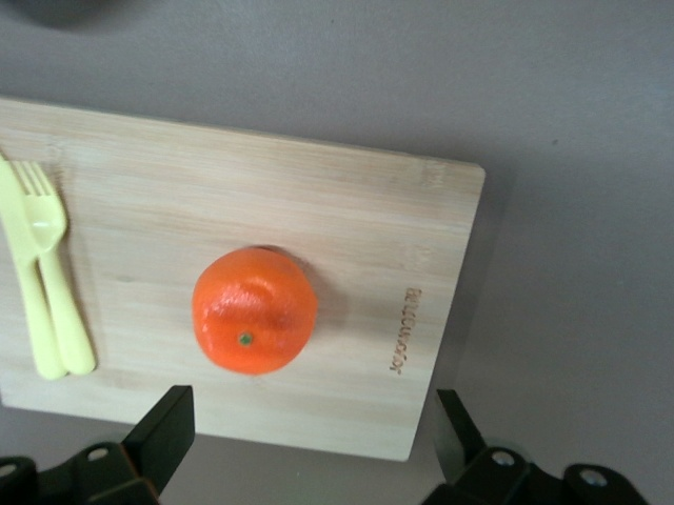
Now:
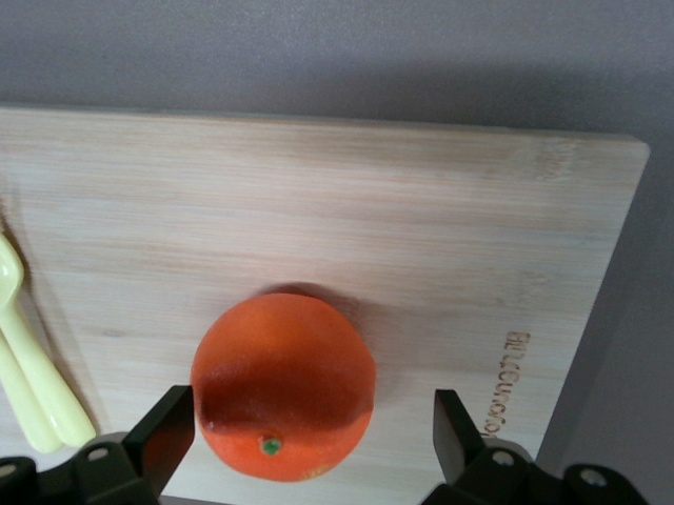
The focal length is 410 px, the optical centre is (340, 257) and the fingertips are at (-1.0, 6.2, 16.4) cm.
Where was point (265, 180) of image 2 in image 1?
[253, 172]
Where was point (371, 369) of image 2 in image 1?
[314, 301]
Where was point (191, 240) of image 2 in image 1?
[196, 210]
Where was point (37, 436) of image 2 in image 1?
[46, 363]
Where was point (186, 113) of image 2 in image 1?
[206, 124]
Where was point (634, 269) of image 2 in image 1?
[487, 252]
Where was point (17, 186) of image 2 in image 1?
[76, 163]
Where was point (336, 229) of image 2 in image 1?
[297, 209]
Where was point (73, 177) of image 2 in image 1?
[118, 159]
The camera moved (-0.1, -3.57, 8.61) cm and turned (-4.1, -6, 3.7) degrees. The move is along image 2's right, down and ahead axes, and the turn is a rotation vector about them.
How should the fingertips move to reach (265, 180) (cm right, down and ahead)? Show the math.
Match in image 1: (253, 172)
Lens distortion: small
With the camera's turn undone = (253, 172) rotated by (4.1, 6, -3.7) degrees = (290, 147)
Shift in y = 147 - 180 = -33 px
Pixels from centre = 147 - 257 = -110 px
Depth = (focal length × move down - pixels from centre × move ahead) / shift = (410 × (-3.57) - (-110) × 8.61) / (-33) = (-1463.7 - (-947.1)) / (-33) = -516.6 / (-33) = 15.7 cm
Right of the camera = (x - centre x) × depth / focal length = (265 - 340) × 15.7 / 410 = -2.9 cm
Down from the camera = (y - centre y) × depth / focal length = (180 - 257) × 15.7 / 410 = -2.9 cm
Offset = (right, down, depth) - fingertips = (-2.9, -2.9, 15.7) - (-1.0, 6.2, 16.4) = (-1.9, -9.1, -0.7) cm
Between the fingers? no
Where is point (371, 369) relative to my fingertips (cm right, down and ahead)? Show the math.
Match in image 1: (314, 301)
Lens distortion: small
With the camera's turn undone = (314, 301) rotated by (4.1, 6, -3.7) degrees = (359, 272)
Shift in y = 272 - 369 = -97 px
Pixels from centre = 272 - 257 = 15 px
Depth = (focal length × move down - pixels from centre × move ahead) / shift = (410 × (-3.57) - 15 × 8.61) / (-97) = (-1463.7 - 129.15) / (-97) = -1592.85 / (-97) = 16.4 cm
Right of the camera = (x - centre x) × depth / focal length = (371 - 340) × 16.4 / 410 = 1.2 cm
Down from the camera = (y - centre y) × depth / focal length = (369 - 257) × 16.4 / 410 = 4.5 cm
Offset = (right, down, depth) - fingertips = (1.2, 4.5, 16.4) - (-1.0, 6.2, 16.4) = (2.2, -1.7, 0.0) cm
Between the fingers? maybe
